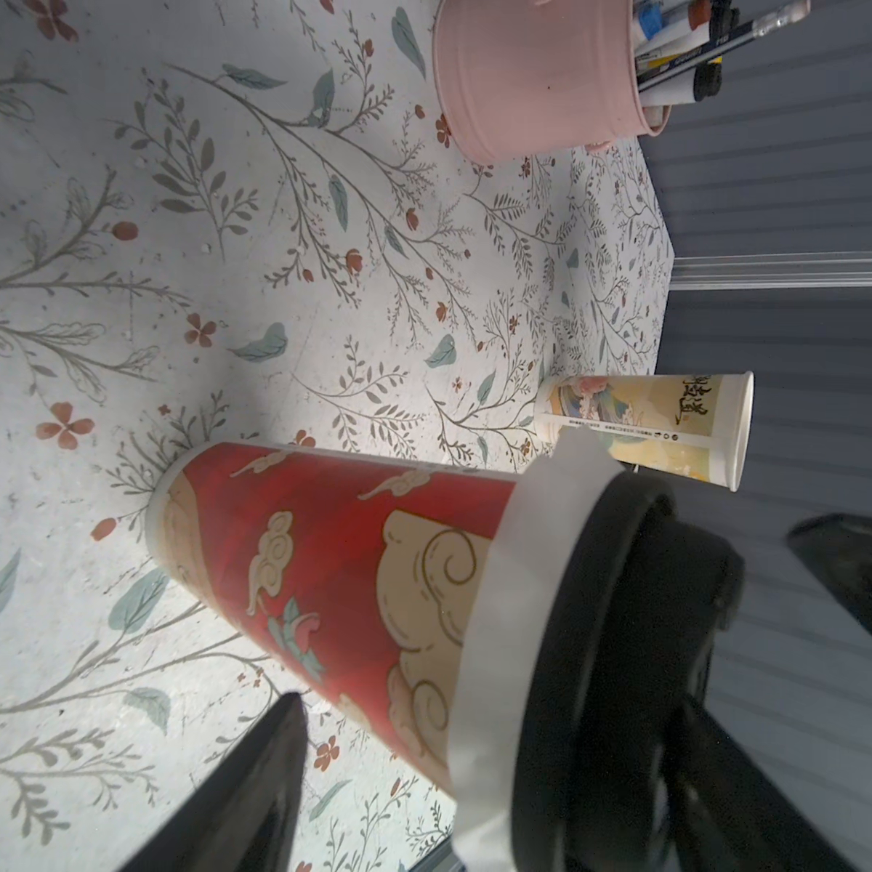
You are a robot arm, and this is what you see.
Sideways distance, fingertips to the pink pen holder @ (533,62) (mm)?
Right: 30 mm

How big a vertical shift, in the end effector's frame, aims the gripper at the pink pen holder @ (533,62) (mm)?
Up: 136 mm

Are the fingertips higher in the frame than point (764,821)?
Yes

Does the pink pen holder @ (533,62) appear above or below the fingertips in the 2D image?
Above

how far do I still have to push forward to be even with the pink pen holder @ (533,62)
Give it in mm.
Roughly 248 mm

